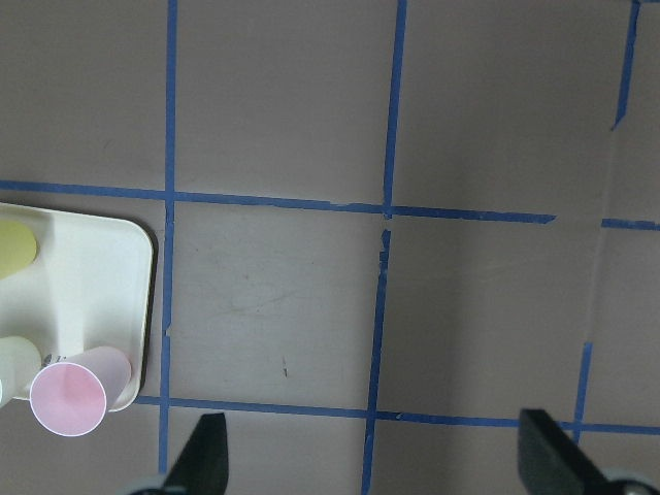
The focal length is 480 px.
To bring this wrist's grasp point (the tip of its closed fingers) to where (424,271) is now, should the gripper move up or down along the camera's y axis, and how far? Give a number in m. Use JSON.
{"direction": "up", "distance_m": 0.033}

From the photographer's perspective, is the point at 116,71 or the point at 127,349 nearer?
the point at 116,71

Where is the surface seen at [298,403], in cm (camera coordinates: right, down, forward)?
(-4.0, 17.9, 55.6)

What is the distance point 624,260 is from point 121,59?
1.935ft

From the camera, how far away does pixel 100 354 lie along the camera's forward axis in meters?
0.512

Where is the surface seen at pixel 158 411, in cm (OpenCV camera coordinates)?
(-20.4, 19.0, 55.8)

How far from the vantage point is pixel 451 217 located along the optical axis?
0.526 m

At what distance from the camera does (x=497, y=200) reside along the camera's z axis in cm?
52.4

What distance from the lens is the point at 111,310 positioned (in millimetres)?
540

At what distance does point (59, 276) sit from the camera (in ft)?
1.757

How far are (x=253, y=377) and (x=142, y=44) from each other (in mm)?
383

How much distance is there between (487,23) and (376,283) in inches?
11.76

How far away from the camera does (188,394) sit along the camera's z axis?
1.822 ft

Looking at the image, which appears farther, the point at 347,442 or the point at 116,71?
the point at 347,442

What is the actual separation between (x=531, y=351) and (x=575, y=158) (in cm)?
22.0

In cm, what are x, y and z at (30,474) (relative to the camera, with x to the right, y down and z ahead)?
(-36.2, 27.0, 56.9)

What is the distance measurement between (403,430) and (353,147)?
0.330m

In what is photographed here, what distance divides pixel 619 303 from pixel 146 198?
0.540 meters

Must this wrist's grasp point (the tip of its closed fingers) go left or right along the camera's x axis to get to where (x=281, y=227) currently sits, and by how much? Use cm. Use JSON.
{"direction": "left", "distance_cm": 7.0}

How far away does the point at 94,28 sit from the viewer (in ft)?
1.647

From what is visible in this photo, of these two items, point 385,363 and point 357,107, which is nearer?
point 357,107

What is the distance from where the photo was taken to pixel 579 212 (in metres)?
0.525

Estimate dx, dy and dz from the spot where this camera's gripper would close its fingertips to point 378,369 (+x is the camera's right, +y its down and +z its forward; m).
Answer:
(0.041, 0.081, 0.390)

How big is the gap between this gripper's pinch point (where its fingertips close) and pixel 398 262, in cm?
38.0

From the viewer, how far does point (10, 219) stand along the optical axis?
527 mm
